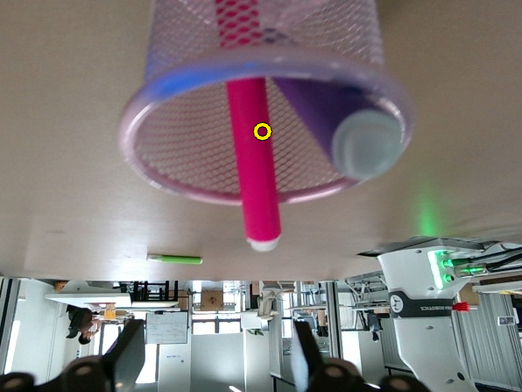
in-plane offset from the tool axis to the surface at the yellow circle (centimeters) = 1.8 right, then 9.4 up
